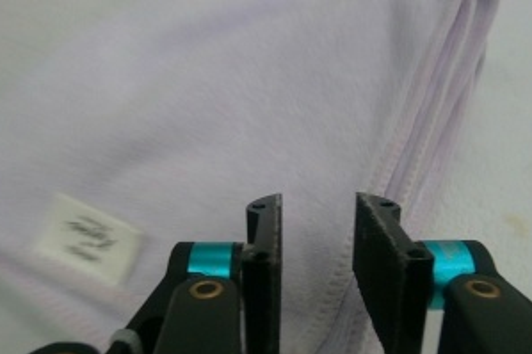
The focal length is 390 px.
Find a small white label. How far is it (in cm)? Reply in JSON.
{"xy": [88, 239], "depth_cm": 16.3}
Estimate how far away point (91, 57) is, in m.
0.24
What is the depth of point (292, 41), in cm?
21.8
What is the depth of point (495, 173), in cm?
15.9
